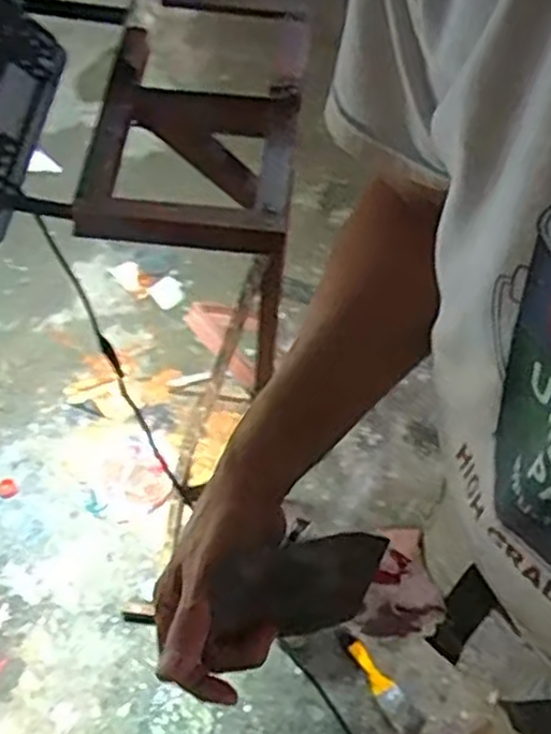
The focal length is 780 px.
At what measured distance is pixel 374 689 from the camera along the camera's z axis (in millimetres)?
1284

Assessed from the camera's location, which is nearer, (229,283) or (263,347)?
(263,347)

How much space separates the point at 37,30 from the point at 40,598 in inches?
38.31

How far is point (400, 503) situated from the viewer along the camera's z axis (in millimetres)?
1469

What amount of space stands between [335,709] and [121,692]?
0.36 metres

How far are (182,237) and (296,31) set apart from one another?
0.26 metres

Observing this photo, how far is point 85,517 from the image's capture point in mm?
1448

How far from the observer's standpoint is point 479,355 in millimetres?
373

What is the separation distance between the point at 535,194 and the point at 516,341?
74 mm

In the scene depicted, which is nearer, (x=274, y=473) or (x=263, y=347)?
(x=274, y=473)

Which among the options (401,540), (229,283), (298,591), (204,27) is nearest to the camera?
(298,591)

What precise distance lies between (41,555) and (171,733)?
40.2 cm

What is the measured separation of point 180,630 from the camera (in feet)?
1.43

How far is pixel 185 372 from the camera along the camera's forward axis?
1644 mm

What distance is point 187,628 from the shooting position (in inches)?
17.15

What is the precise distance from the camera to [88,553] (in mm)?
1408

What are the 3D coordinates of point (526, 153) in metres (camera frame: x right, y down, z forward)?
(0.086, -0.073, 0.285)

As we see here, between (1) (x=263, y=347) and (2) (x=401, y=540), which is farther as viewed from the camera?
(2) (x=401, y=540)

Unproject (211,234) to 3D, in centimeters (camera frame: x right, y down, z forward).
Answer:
(-5.1, -10.2, 61.3)

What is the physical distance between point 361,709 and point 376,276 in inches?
38.78

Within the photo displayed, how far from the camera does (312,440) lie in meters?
0.51

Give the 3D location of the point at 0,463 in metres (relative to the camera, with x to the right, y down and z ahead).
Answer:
(-0.543, 0.190, 1.491)

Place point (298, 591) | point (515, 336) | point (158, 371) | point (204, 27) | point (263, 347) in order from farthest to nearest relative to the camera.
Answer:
point (204, 27) > point (158, 371) > point (263, 347) > point (298, 591) > point (515, 336)
